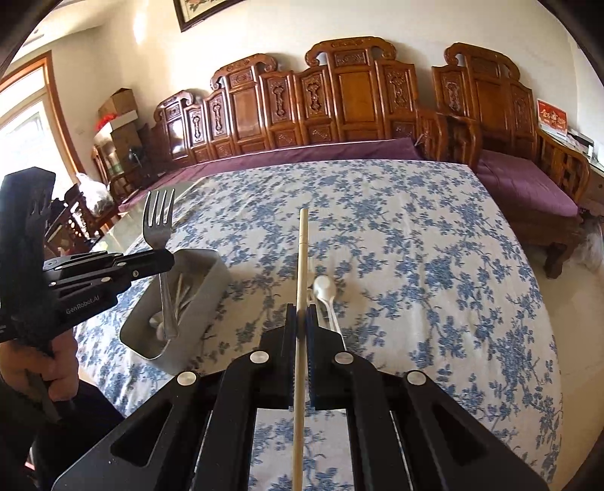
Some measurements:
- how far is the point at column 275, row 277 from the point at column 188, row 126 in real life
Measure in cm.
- That's roughly 173.7 cm.
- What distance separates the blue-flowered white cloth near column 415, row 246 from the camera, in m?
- The blue-flowered white cloth near column 415, row 246 sits about 0.358 m away.
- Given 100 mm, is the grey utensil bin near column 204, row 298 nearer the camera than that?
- no
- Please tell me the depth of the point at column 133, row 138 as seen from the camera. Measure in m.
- The point at column 133, row 138 sits about 1.520 m away.
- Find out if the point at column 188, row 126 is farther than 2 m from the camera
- no
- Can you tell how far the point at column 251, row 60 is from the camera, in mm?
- Approximately 1075 mm.
